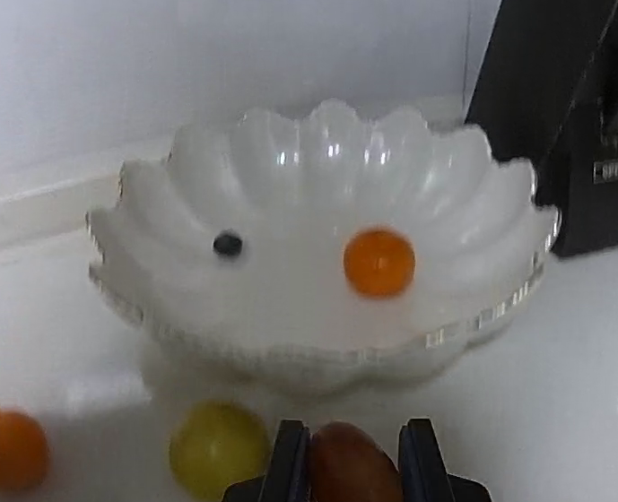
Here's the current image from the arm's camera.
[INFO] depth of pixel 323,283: 35.9 cm
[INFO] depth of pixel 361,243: 33.5 cm
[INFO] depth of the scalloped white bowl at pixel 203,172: 41.6 cm
